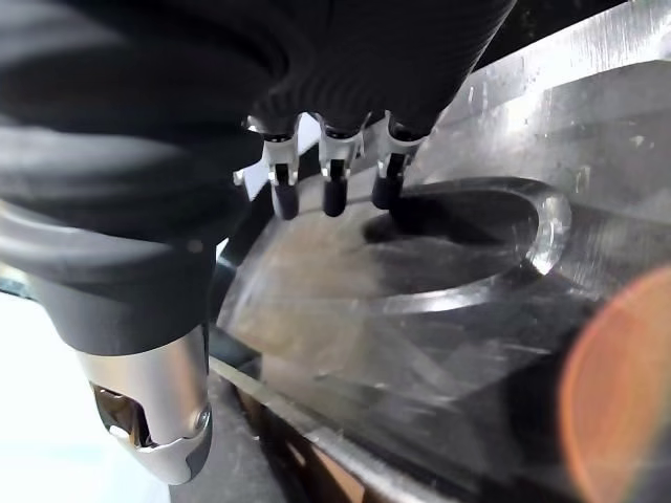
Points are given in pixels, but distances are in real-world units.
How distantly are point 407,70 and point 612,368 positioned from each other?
0.085m

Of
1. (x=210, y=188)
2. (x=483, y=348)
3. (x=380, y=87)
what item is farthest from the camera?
(x=483, y=348)

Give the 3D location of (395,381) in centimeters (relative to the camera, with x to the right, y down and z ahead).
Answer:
(2.9, 4.3, 12.4)

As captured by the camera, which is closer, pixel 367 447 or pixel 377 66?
pixel 377 66

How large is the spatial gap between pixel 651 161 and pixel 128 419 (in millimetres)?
150

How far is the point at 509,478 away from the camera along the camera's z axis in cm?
8.7

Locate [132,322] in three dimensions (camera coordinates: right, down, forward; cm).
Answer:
(-3.6, 1.0, 6.4)

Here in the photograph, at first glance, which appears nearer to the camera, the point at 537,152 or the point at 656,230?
the point at 656,230

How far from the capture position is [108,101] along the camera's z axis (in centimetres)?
4.2

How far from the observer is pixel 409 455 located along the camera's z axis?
10.8 centimetres

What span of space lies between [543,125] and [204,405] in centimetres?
14.5

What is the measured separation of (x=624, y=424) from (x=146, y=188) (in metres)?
0.108

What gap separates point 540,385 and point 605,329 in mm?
21

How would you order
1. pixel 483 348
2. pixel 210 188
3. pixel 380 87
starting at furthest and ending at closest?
pixel 483 348
pixel 380 87
pixel 210 188

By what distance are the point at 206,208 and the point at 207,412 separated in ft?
0.210

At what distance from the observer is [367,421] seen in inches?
4.92

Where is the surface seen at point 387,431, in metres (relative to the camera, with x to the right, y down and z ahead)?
(0.024, 0.058, 0.117)

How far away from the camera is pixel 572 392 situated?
0.274 feet

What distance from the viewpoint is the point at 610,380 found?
0.258 feet

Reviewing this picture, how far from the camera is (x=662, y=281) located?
0.254 ft

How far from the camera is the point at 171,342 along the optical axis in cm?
7.2

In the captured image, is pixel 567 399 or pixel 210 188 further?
pixel 567 399

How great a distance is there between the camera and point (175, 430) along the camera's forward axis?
0.285ft
